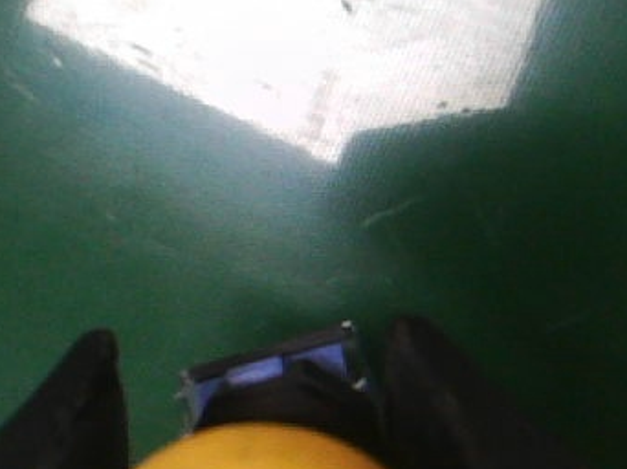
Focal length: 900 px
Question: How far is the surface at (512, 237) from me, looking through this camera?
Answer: 17.1cm

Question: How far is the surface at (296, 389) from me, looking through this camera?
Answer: 10.4cm

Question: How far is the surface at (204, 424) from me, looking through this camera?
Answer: 10.1cm

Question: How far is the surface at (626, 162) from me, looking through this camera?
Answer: 16.7cm

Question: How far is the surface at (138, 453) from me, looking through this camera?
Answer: 18.5cm

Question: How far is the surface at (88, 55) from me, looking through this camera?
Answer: 17.8cm

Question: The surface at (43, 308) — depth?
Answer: 18.5cm

